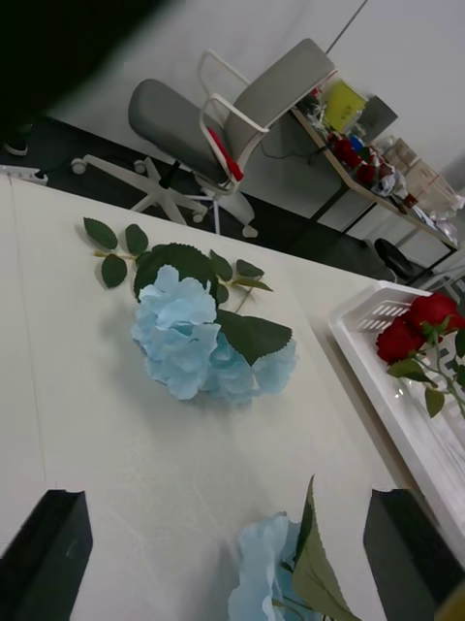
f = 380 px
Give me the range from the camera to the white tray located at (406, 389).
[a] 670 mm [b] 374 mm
a
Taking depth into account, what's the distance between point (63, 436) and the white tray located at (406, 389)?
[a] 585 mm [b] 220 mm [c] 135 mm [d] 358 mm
a
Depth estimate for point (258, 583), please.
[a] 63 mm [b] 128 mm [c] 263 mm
c
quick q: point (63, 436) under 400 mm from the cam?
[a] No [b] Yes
b
